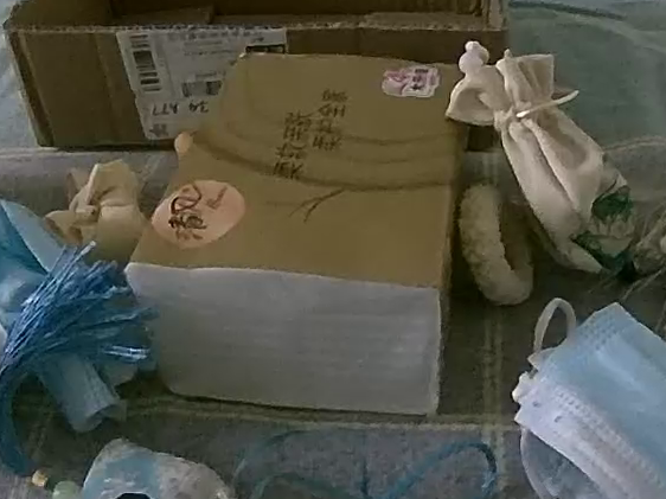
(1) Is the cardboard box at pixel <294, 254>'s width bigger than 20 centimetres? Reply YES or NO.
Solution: NO
